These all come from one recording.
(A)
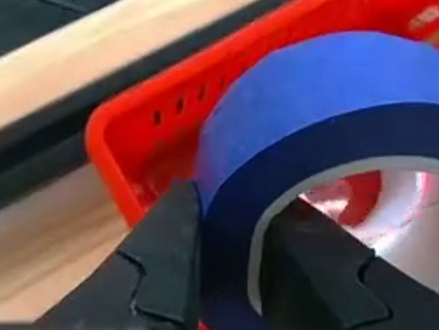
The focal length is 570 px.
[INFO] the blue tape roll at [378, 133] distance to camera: 0.086 m
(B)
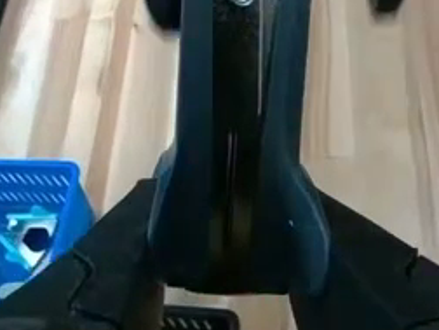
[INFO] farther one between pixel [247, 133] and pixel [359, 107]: pixel [359, 107]
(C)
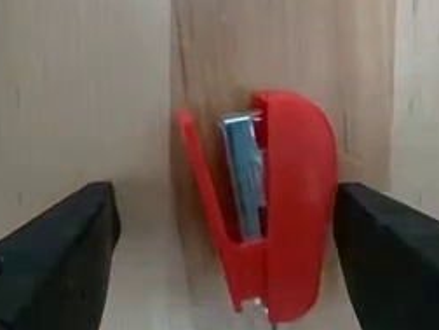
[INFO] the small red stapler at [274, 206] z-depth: 0.101 m
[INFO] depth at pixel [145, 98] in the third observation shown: 0.104 m
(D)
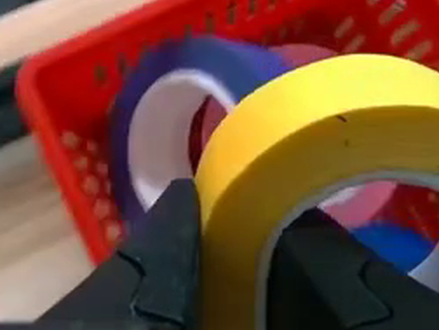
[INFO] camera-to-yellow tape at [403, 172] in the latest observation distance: 0.084 m
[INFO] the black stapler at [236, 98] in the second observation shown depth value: 0.092 m
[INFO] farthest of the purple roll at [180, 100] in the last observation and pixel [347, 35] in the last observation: pixel [347, 35] in the last observation
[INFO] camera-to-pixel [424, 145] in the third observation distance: 0.113 m
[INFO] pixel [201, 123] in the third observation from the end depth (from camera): 0.089 m
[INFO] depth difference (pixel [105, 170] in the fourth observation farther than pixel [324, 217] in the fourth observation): 0.076 m
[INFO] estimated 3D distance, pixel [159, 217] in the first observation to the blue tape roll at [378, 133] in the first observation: 0.036 m
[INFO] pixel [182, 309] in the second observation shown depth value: 0.311 m
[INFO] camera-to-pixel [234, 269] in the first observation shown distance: 0.096 m
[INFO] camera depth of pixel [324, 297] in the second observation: 0.085 m
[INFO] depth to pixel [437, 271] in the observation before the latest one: 0.076 m
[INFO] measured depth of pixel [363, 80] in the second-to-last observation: 0.110 m
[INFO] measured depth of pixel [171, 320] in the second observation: 0.319 m
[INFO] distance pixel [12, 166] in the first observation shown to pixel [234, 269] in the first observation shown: 0.096 m
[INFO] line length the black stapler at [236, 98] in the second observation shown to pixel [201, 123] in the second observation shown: 0.008 m
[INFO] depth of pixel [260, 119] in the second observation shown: 0.092 m
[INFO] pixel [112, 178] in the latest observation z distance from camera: 0.166 m
